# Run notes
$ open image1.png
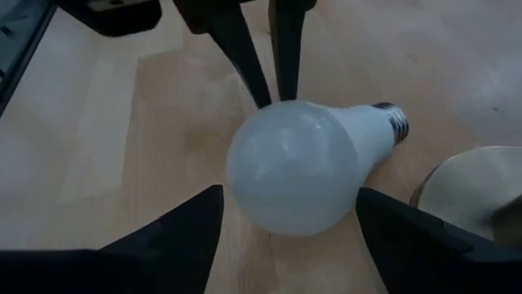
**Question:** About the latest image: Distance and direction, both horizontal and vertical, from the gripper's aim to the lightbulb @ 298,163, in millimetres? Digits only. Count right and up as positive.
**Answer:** (3, 16)

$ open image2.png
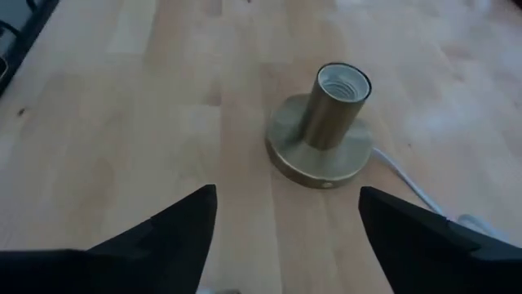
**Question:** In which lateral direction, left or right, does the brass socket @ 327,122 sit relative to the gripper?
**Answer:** right

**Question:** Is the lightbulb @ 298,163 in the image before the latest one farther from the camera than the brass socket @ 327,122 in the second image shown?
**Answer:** no

